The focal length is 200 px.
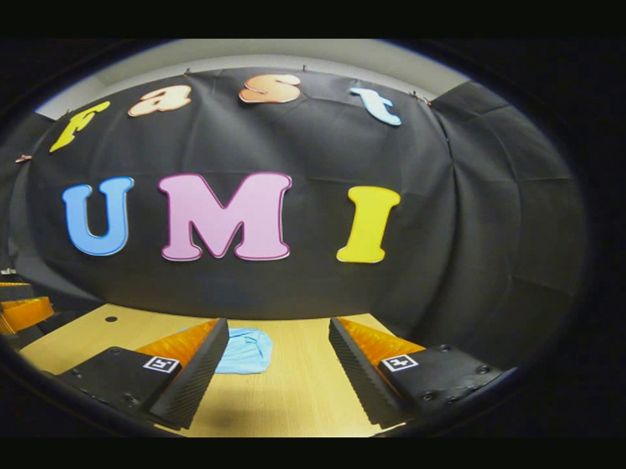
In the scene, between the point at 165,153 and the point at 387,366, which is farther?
the point at 165,153

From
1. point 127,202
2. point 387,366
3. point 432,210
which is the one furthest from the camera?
point 432,210

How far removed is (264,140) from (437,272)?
81.6 centimetres

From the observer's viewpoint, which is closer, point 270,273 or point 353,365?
point 353,365

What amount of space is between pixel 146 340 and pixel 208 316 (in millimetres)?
265

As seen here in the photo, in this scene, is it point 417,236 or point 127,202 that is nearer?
point 127,202

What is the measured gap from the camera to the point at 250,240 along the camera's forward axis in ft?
1.65

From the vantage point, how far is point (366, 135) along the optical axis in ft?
1.56

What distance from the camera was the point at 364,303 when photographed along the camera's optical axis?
723 millimetres

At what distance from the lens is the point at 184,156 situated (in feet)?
1.21

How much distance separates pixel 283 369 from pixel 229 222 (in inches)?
18.52

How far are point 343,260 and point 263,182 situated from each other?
356 mm

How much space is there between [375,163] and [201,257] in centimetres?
57.8

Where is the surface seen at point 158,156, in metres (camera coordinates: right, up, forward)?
(-0.373, 0.246, 0.341)

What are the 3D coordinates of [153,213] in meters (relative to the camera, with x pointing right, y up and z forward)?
(-0.411, 0.076, 0.389)

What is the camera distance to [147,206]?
376mm

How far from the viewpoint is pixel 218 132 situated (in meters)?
0.37

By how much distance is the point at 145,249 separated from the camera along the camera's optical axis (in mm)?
412

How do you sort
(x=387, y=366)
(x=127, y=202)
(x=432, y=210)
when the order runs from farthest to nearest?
(x=432, y=210) → (x=127, y=202) → (x=387, y=366)

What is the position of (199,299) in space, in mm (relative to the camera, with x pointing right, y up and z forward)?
(-360, -236, 527)

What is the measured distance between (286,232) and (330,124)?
0.37 metres

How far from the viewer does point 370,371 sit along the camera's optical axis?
0.07m

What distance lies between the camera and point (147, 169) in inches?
13.44
